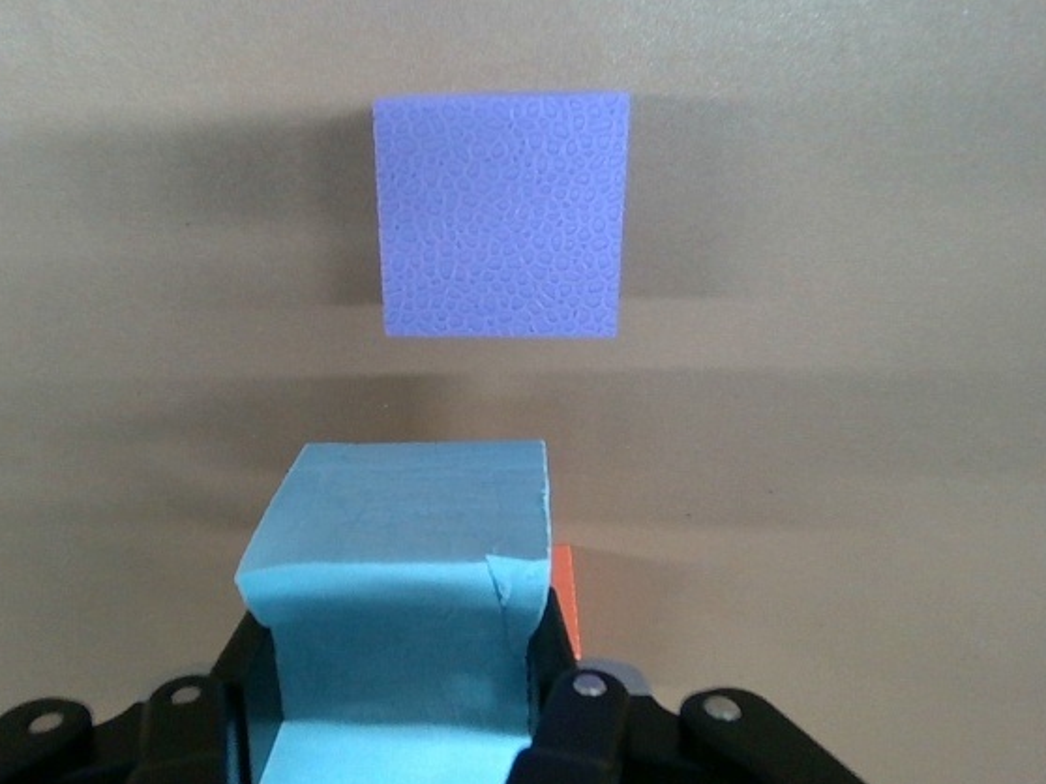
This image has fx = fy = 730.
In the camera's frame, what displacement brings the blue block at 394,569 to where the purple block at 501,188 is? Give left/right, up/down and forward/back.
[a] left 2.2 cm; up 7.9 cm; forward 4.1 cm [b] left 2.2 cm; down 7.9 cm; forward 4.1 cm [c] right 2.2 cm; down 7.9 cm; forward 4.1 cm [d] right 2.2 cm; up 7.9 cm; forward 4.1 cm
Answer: d
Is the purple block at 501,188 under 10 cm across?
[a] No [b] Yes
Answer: b
